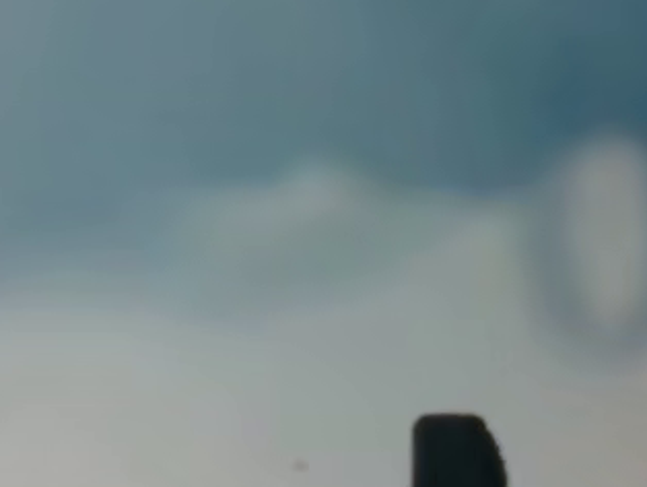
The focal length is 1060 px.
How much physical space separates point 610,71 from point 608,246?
2.9cm

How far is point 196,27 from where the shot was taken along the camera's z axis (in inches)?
6.64

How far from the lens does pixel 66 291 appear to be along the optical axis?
172 millimetres

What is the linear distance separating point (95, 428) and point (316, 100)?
0.209 ft

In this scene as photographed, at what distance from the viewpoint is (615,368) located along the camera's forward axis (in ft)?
0.614

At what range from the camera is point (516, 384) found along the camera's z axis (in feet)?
0.608

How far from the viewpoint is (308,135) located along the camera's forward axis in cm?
17.4

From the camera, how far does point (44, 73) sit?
166 mm

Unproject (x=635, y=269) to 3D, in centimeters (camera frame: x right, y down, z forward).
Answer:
(5.3, 0.4, 18.5)

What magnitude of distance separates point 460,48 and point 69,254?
0.072 metres

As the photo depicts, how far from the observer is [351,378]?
0.594ft

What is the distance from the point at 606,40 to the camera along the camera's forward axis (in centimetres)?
17.8

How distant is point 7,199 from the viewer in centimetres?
16.8

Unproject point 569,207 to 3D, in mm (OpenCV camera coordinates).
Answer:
(41, -6, 182)

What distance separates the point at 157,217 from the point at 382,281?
38 millimetres

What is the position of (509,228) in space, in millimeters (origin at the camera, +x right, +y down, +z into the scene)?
(31, -3, 181)

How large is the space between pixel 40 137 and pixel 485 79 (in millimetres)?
73
